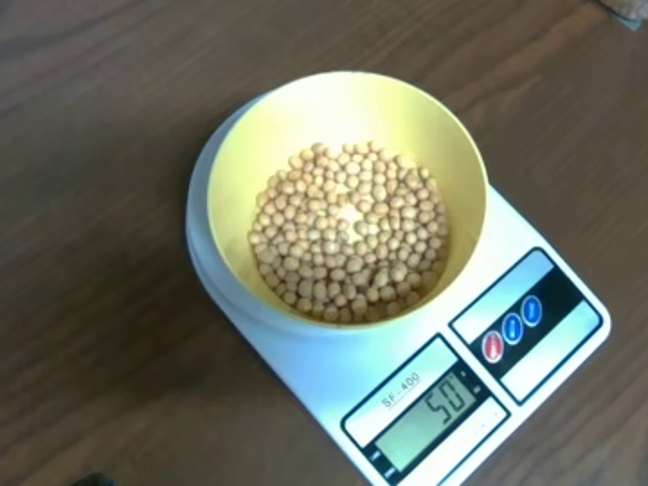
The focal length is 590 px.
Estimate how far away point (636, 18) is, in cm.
39.1
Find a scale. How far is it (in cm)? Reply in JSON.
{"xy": [418, 387], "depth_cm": 29.0}
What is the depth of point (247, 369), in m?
0.306
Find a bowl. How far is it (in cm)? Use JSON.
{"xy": [335, 108], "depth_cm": 28.1}
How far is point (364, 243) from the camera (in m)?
0.280
